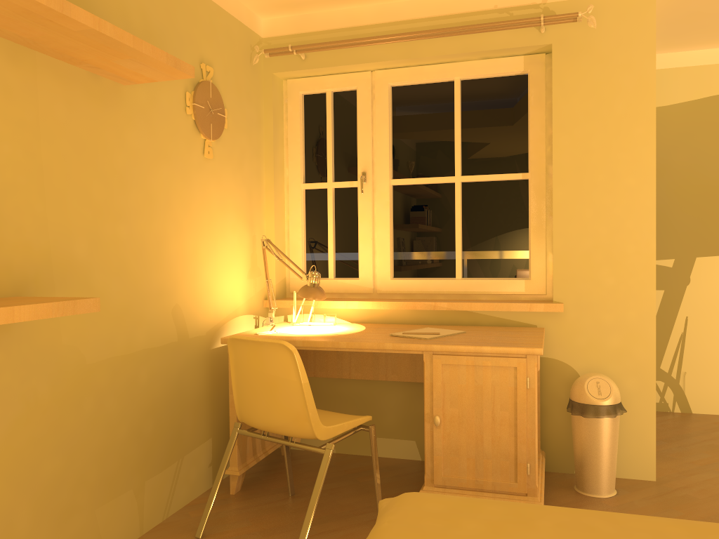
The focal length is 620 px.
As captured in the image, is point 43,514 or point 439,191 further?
point 439,191

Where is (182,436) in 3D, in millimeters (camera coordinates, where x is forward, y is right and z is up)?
(2698, -768, -726)

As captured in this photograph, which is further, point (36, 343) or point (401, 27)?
point (401, 27)

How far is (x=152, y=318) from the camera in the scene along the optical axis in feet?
8.21

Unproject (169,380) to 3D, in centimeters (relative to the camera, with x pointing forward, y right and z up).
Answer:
(261, -80, -47)

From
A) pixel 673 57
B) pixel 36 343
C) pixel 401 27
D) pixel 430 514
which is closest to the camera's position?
pixel 430 514

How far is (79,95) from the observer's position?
6.95 ft

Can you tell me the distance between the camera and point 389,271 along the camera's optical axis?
342cm

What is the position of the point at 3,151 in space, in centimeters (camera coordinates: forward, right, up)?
(182, -104, 35)

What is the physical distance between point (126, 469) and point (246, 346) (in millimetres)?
650

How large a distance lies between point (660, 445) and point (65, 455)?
3.03 meters

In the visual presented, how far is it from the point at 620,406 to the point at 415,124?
175cm

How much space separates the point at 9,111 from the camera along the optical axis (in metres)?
1.84

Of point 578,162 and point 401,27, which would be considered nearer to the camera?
point 578,162

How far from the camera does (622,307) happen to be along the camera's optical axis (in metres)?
2.96

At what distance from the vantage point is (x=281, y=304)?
11.3ft

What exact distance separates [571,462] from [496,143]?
1.65 metres

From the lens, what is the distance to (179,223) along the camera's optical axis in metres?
2.68

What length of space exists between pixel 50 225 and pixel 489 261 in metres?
2.12

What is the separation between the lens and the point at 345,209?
352cm

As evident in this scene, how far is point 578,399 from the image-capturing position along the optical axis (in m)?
2.78

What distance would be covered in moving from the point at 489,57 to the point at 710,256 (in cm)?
212

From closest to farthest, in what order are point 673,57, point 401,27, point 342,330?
point 342,330, point 401,27, point 673,57
